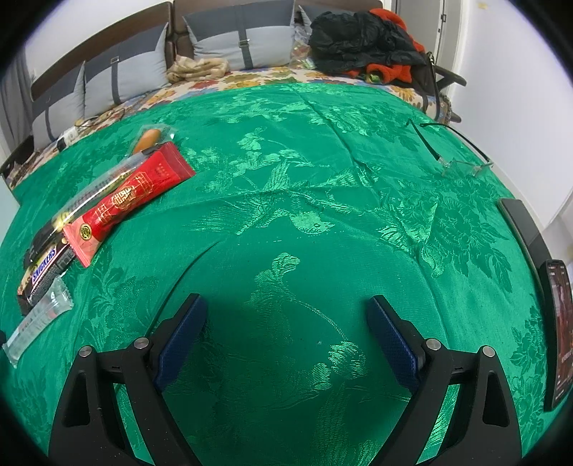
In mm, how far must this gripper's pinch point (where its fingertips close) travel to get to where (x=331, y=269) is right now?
34

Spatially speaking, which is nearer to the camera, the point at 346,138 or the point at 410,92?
the point at 346,138

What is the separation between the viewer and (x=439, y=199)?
17.7cm

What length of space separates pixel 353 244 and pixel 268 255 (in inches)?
2.26

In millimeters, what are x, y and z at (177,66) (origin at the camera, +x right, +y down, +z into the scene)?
(-539, -867, 774)

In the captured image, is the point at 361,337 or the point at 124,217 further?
the point at 124,217

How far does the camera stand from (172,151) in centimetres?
18.6

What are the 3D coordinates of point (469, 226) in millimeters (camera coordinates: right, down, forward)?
(176, -11, 157)

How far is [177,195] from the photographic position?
180 mm

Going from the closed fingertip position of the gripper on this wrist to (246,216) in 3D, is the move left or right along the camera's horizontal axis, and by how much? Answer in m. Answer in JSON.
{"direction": "left", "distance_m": 0.029}

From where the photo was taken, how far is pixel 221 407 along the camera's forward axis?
0.087m

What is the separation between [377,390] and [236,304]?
94 mm

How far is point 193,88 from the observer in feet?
2.360

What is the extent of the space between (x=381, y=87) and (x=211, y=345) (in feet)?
3.393

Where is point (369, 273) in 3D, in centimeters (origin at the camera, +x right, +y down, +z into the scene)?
(5.4, 2.2, 13.3)

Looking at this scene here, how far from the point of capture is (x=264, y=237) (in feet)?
0.495

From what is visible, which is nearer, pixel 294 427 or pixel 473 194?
pixel 294 427

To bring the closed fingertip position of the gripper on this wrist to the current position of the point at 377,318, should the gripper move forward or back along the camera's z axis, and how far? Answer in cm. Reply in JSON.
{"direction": "back", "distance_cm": 2.7}

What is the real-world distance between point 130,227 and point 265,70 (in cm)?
103.9

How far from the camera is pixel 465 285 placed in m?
0.122

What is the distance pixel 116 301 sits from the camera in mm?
118

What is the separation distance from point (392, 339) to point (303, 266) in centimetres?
7.1

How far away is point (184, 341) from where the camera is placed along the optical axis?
8.3 cm

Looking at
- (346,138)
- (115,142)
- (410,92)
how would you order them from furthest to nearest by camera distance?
(410,92) > (115,142) > (346,138)

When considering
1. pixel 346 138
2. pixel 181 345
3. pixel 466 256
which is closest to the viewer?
pixel 181 345

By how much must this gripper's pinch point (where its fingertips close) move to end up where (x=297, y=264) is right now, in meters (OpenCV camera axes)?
(0.007, -0.021, 0.009)

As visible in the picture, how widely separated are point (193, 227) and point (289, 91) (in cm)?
35.3
